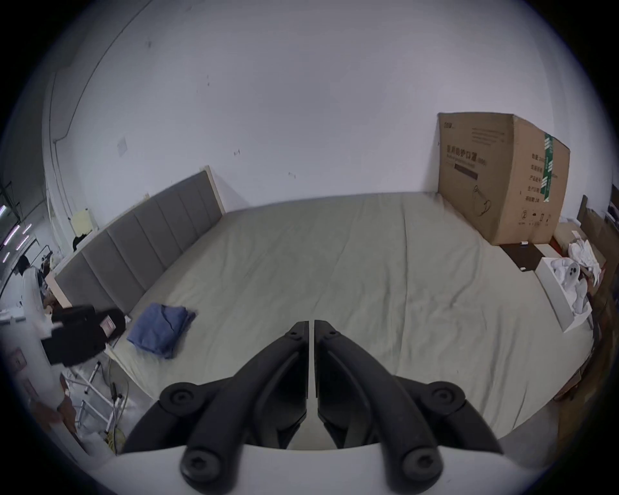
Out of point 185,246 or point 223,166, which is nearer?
point 185,246

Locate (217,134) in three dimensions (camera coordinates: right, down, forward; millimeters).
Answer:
(-610, -747, 962)

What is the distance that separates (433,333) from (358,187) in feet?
3.021

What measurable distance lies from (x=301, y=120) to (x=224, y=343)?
1083 mm

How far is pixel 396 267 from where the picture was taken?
0.503 meters

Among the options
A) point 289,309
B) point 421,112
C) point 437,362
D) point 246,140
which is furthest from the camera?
point 246,140

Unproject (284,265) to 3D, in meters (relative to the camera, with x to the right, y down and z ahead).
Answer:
(-0.083, 0.059, 0.612)

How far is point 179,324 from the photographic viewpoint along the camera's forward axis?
0.433m

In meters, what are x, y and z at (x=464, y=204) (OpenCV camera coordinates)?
(0.749, -0.208, 0.659)

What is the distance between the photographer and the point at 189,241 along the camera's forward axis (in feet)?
3.034

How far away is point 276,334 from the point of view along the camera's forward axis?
399mm

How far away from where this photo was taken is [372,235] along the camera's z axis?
66.9 cm

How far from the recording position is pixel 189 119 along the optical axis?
2.937ft

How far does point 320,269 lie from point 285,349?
487 millimetres

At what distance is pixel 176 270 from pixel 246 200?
0.695 meters

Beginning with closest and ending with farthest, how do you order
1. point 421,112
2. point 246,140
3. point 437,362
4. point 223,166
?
point 437,362 < point 421,112 < point 246,140 < point 223,166

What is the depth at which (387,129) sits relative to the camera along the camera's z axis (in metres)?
0.816

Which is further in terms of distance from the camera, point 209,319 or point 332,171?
point 332,171

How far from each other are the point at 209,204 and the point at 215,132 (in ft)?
1.619

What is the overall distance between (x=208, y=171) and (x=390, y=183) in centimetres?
121.5

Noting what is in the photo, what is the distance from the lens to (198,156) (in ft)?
3.484

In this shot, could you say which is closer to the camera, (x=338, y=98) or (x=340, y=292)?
(x=340, y=292)

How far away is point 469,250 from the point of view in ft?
1.580
